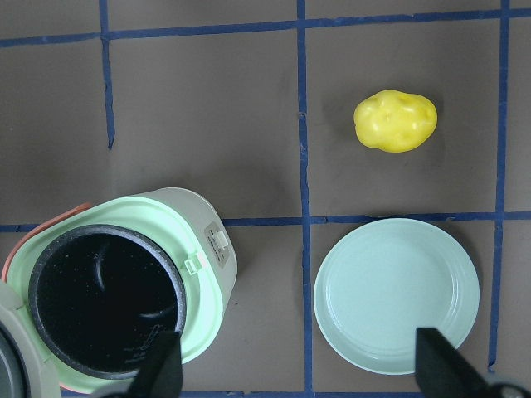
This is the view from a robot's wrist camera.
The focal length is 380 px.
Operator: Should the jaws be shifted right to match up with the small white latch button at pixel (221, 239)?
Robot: no
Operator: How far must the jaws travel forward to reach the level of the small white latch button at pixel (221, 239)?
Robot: 260 millimetres
